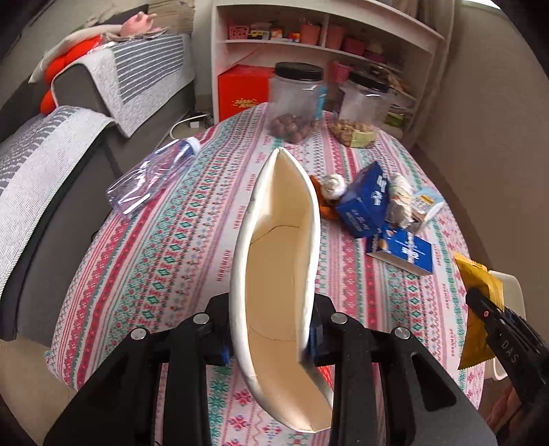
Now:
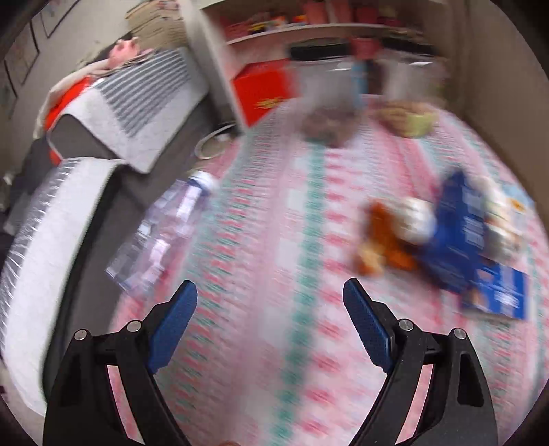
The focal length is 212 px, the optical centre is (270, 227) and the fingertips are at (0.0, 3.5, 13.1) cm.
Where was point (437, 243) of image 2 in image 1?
[348, 200]
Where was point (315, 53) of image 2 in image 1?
[294, 73]
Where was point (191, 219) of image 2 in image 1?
[178, 169]
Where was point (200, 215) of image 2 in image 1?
[185, 170]
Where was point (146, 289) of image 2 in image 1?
[131, 214]
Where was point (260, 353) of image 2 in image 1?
[219, 255]
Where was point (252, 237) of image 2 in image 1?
[223, 186]
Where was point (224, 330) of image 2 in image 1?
[192, 239]
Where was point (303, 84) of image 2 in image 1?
[279, 93]
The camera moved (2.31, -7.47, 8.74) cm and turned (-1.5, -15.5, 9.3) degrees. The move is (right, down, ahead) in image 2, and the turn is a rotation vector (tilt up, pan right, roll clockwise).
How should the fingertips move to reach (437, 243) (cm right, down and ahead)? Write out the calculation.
In image 1: (348, 200)
Lens distortion: too large to triangulate
Estimated depth ~ 12.7 cm
Right of the camera ~ 13.0 cm
Down from the camera ~ 1.3 cm
From the fingertips = (right, down, depth) - fingertips = (13.0, 1.3, 12.7) - (0.0, 3.5, 13.1) = (13.0, -2.2, -0.4) cm
Between the fingers? no
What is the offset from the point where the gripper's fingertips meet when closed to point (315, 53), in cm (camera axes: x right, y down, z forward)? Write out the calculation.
In image 1: (294, 73)
Lens distortion: too large to triangulate
Estimated depth ~ 18.3 cm
Right of the camera ~ 5.3 cm
Down from the camera ~ -20.7 cm
From the fingertips = (right, down, depth) - fingertips = (5.3, -20.7, 18.3) - (0.0, 3.5, 13.1) = (5.3, -24.2, 5.2) cm
Between the fingers? no
